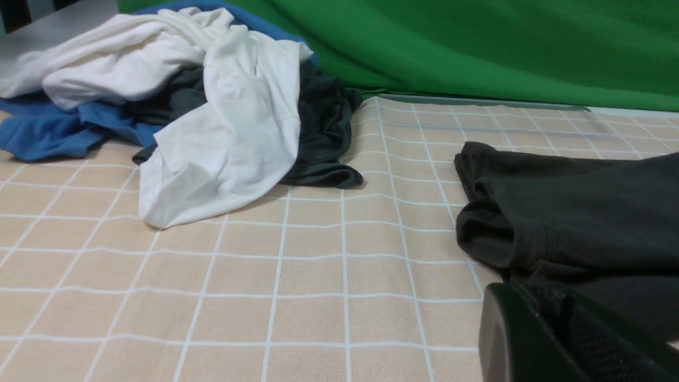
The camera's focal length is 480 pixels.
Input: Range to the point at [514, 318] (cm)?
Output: 9.7
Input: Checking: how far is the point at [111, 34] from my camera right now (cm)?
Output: 47.5
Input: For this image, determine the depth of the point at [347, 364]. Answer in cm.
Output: 27.5
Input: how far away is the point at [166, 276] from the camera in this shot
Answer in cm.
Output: 32.4
